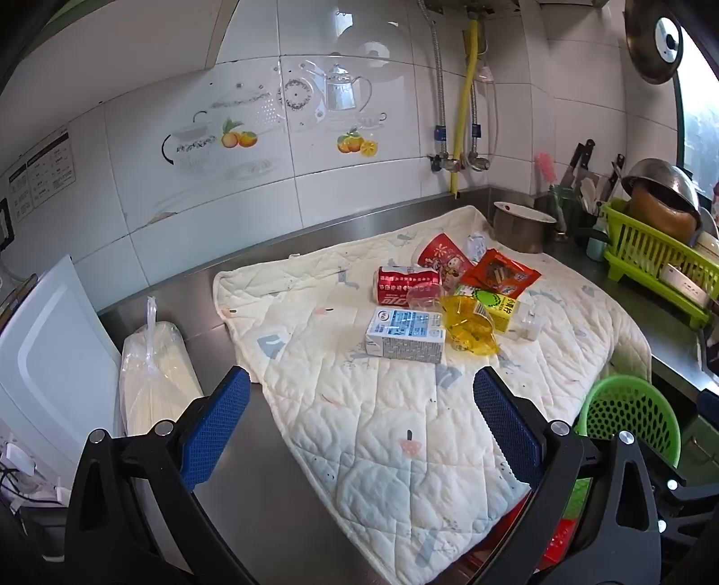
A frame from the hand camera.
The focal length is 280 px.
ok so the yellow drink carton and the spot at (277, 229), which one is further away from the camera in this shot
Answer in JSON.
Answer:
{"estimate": "spot at (277, 229)"}
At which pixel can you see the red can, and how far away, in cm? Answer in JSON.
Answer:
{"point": [406, 281], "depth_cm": 45.0}
